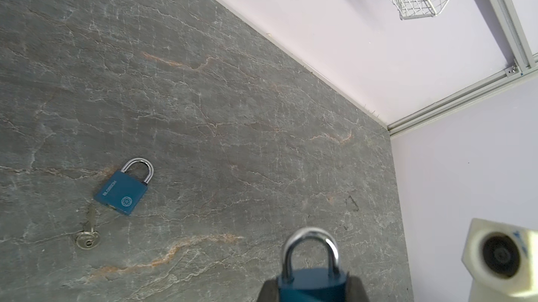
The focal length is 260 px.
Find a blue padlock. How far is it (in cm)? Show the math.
Position in the image: (121, 192)
Edge pixels: (110, 207), (144, 158)
Size in the image = sqrt((144 - 110)**2 + (207 - 158)**2) = 60 px
Real size ~ 6.6 cm
Depth = focal length * real size / size in the image = 260 * 6.6 / 60 = 28.6 cm
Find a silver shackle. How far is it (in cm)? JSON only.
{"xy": [308, 233], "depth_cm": 8.9}
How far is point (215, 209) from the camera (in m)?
0.36
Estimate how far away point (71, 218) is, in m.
0.26
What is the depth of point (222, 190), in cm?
38.1
